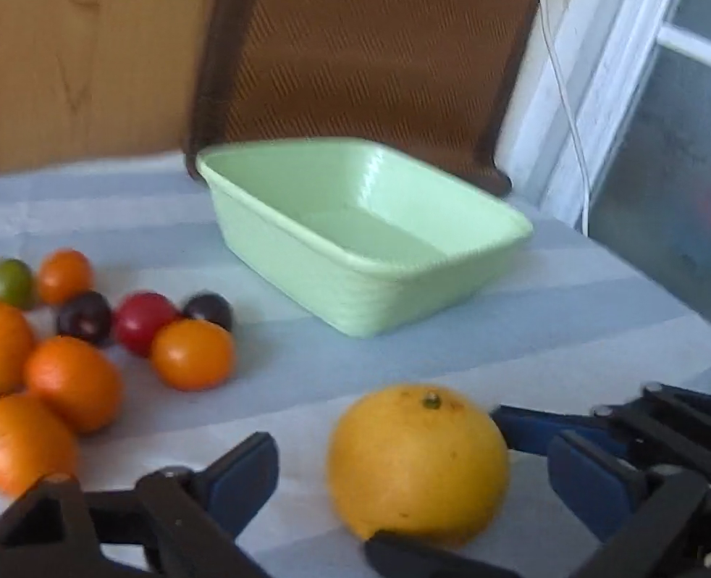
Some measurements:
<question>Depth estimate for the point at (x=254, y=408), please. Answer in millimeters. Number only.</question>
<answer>235</answer>
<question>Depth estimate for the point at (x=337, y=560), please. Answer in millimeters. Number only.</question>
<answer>178</answer>
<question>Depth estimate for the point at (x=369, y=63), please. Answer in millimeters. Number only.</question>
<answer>519</answer>
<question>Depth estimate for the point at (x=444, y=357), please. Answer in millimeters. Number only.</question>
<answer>298</answer>
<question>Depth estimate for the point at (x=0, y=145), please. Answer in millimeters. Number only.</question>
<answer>383</answer>
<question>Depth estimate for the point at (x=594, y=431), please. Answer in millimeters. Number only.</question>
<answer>166</answer>
